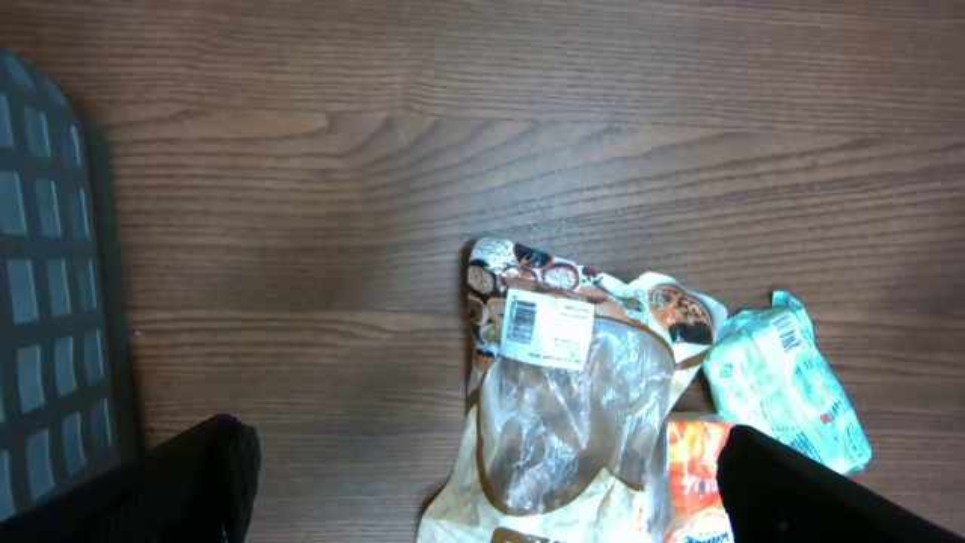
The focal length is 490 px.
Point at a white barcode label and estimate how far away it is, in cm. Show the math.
Pixel: (548, 323)
Endpoints: (504, 323), (590, 337)
Size in the image = sqrt((590 - 504)^2 + (337 - 323)^2) = 87 px
Physical size ≈ 4.8 cm
Depth = focal length * physical size / size in the image = 490 * 4.8 / 87 = 27.0 cm
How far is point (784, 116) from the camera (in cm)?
32.8
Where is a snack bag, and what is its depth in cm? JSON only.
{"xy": [775, 386], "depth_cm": 31.3}
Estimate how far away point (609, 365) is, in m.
0.273
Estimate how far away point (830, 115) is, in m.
0.331
